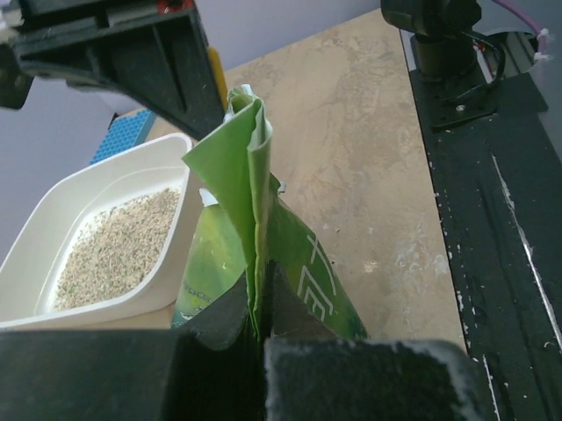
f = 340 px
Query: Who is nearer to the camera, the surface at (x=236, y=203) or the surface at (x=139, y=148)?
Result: The surface at (x=236, y=203) is in front.
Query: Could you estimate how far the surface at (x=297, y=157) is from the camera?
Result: 49.1 centimetres, roughly.
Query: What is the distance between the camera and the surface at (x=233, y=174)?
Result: I'd say 10.4 centimetres.
